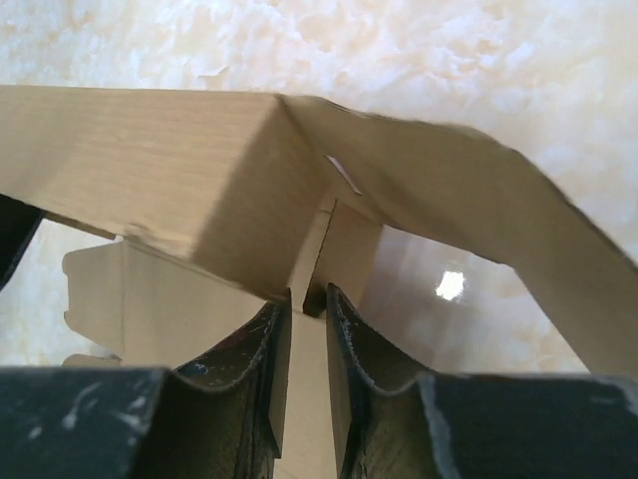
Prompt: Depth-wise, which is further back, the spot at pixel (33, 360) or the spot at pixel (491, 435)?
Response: The spot at pixel (33, 360)

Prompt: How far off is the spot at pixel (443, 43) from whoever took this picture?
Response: 20.0 cm

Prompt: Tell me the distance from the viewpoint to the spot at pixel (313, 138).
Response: 11.3 cm

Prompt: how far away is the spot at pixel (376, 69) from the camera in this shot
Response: 21.5 cm

